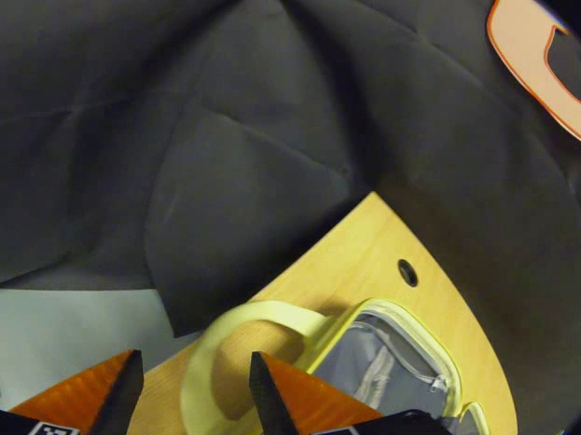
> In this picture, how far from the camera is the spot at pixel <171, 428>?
14.0 centimetres.
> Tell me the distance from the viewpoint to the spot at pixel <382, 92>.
46.1 centimetres.
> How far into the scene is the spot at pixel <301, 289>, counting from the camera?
30.7 centimetres.
